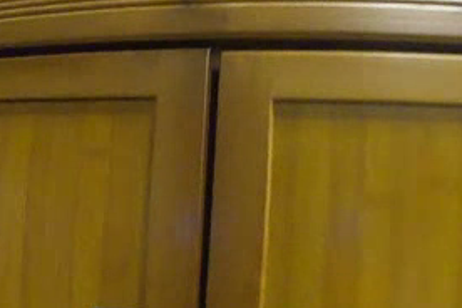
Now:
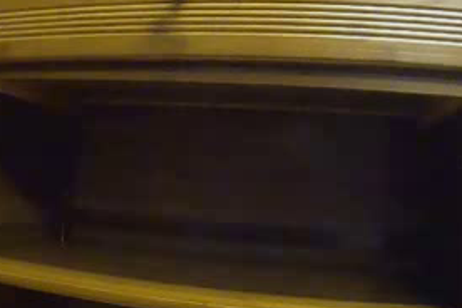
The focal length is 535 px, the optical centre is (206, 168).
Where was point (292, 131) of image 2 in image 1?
hidden
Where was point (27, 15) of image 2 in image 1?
out of view
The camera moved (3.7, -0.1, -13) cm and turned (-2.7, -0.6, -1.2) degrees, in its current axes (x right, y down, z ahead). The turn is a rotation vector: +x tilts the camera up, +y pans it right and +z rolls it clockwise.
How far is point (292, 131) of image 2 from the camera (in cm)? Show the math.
In image 1: hidden, so can't triangulate
Estimated depth: about 81.1 cm
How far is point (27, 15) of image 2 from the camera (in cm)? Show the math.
In image 1: out of view, so can't triangulate
Estimated depth: about 49.0 cm
